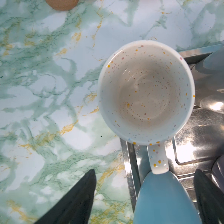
From the camera's viewpoint, the closer of the cream-white speckled mug near (146,91) and the spot at (5,61) is the cream-white speckled mug near (146,91).
The camera sees the spot at (17,133) at a depth of 262 mm.
The distance between the lens and the spot at (101,34) is 208 mm.
The distance from the camera to the spot at (136,160) is 216 mm.
Measured from the camera, the spot at (129,85) is 200 mm away.
From the cream-white speckled mug near (146,91) to the spot at (101,34) it is 113 mm.
In this image, the depth of the spot at (182,40) is roughly 177 mm.
